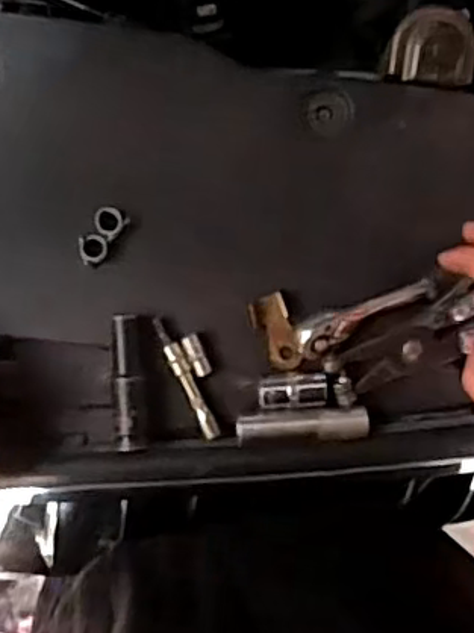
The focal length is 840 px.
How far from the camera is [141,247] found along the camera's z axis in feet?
1.674

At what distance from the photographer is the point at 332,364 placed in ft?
1.627

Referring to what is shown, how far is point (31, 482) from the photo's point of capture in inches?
19.37

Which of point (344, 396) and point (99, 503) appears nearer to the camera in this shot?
point (344, 396)

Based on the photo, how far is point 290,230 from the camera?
20.88 inches

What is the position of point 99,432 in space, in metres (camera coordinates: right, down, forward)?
(-0.085, 0.071, 0.514)

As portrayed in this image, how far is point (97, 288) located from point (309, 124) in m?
0.164

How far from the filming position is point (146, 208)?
51.2 centimetres

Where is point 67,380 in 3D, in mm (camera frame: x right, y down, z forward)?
(-103, 39, 508)

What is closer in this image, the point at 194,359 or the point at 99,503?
the point at 194,359

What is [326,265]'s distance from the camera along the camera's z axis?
53.1 cm

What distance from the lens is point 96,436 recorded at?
514 mm

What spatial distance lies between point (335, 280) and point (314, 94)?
0.114m

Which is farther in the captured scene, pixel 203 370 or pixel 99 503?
pixel 99 503

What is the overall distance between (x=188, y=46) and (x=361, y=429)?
25.0cm

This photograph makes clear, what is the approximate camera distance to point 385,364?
19.69 inches

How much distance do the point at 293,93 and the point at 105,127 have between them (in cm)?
11.6

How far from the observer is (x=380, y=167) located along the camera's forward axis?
525mm

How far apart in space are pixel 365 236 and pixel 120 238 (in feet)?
0.498

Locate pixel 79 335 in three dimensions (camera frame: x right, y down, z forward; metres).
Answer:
(-0.094, 0.011, 0.500)

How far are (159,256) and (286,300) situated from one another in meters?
0.082
